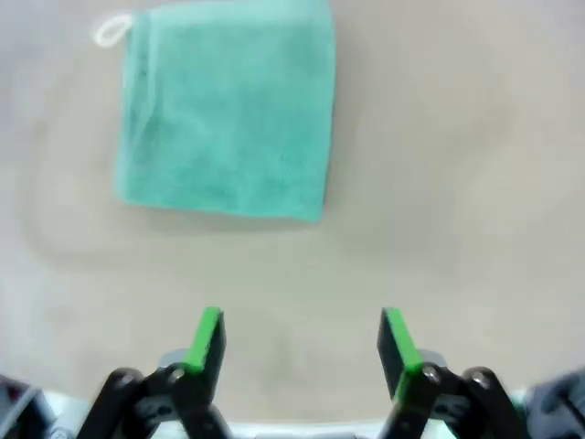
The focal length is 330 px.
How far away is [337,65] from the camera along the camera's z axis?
253mm

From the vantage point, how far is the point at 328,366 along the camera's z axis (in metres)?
0.347

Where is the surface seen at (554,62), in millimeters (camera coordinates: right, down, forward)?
(277, -176, 241)

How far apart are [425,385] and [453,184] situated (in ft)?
0.791

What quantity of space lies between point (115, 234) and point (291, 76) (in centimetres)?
22.3

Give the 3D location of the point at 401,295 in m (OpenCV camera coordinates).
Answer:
(0.109, 0.069, 0.320)

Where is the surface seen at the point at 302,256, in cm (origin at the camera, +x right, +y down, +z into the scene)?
(0.7, 2.7, 30.6)

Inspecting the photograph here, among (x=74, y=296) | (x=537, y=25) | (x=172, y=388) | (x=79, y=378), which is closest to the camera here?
(x=172, y=388)

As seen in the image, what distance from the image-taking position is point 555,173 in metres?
0.279

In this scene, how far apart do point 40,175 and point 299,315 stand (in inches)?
12.37

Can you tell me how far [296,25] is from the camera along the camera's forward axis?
0.754 ft

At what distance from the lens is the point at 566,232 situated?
30.1 cm

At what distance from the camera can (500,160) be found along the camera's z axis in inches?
10.90

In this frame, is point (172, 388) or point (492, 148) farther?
point (492, 148)

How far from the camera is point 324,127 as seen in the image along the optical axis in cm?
25.8

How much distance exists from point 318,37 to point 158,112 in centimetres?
14.5

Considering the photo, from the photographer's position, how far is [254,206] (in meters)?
0.270

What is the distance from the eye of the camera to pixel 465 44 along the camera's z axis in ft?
0.796

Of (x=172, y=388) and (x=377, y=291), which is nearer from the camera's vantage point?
(x=172, y=388)

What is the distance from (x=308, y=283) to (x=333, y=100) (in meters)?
0.169

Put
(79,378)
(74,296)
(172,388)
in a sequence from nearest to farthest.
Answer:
(172,388), (74,296), (79,378)

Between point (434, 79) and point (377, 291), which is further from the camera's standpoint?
point (377, 291)

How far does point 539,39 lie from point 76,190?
0.503 meters
